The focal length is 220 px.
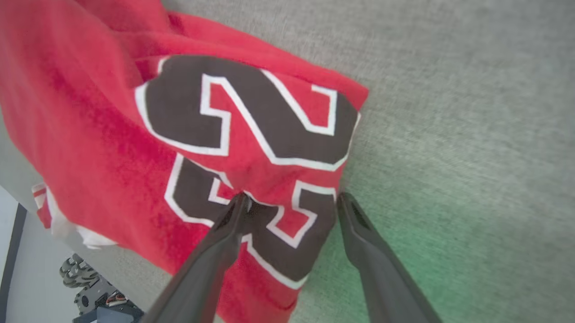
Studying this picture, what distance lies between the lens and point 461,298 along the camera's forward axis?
0.299 feet

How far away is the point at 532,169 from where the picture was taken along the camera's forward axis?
81 mm

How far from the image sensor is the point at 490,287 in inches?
3.44

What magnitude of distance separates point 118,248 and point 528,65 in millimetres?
257

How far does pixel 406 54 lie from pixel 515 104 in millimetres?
47

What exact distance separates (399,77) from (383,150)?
1.26 inches

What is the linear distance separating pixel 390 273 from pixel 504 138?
72 millimetres

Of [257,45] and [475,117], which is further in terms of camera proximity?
[257,45]

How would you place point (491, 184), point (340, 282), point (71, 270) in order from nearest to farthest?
point (491, 184), point (340, 282), point (71, 270)

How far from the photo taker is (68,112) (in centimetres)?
12.4

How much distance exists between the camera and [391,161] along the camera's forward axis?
9.7 centimetres

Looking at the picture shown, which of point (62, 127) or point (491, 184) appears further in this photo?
point (62, 127)

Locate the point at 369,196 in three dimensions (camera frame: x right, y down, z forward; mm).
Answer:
(37, 9, 101)

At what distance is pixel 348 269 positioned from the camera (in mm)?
106

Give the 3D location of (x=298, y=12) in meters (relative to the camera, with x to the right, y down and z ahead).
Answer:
(0.005, -0.083, 0.110)

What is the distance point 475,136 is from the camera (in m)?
0.087

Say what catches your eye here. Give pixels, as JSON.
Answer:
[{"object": "lettering", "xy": [252, 112]}]

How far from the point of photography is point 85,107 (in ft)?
0.408
